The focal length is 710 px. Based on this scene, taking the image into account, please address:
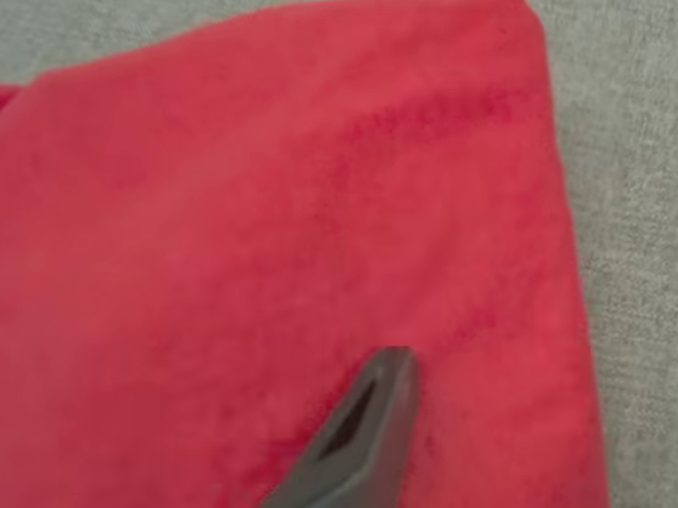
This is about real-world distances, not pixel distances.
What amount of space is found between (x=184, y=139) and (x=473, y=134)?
48 millimetres

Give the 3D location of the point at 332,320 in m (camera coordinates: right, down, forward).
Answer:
(-0.001, 0.010, 0.111)

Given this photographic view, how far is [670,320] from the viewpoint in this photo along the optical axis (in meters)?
0.122

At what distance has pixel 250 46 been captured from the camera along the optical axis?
126 millimetres

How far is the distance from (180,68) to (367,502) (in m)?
0.081

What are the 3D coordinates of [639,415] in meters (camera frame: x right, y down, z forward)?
(0.052, 0.029, 0.117)

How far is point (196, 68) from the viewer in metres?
0.129

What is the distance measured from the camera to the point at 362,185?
0.117 m

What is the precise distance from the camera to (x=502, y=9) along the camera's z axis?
0.118 m

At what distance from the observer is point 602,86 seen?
14.8 cm

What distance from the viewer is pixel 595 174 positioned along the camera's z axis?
0.139 metres

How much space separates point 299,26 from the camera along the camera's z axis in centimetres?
12.3

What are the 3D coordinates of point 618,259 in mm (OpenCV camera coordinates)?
(53, 1, 130)

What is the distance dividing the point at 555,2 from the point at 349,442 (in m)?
0.119

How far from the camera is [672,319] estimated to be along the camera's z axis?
122 mm
